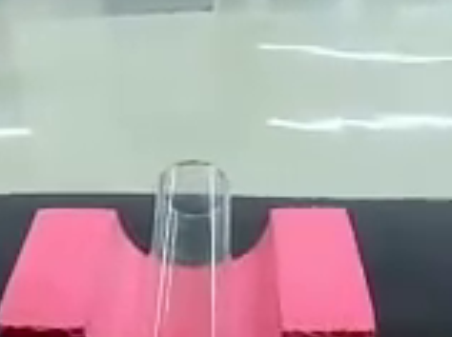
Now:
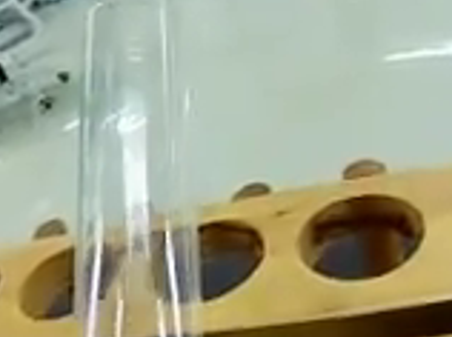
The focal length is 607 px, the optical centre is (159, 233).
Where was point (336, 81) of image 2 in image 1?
[181, 129]
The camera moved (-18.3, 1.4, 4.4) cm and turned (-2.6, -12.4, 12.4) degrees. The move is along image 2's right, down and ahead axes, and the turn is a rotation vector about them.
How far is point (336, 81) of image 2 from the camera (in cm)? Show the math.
Same point in image 1: (181, 129)
Lens distortion: too large to triangulate
Depth ~ 205.4 cm
